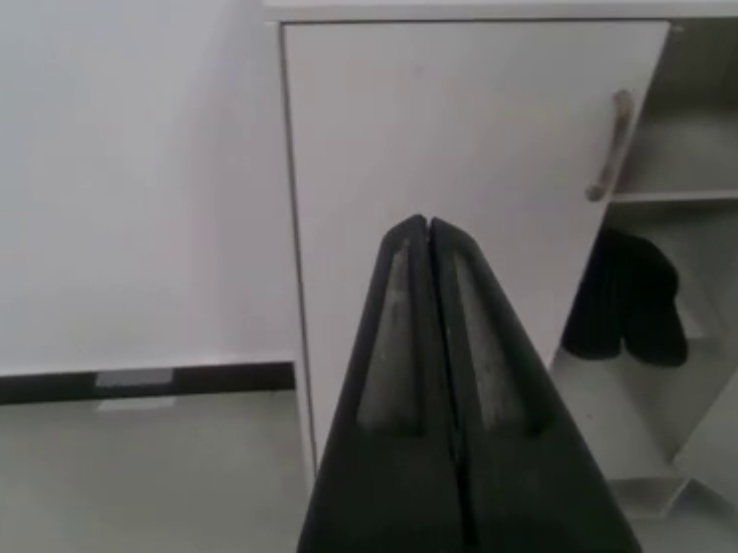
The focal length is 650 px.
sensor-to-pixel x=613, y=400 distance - 0.83 m.
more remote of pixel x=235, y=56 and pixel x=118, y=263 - Pixel x=118, y=263.
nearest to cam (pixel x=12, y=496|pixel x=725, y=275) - Pixel x=725, y=275.
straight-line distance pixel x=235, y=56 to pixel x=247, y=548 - 0.61 m.
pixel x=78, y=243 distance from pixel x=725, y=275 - 0.71 m.
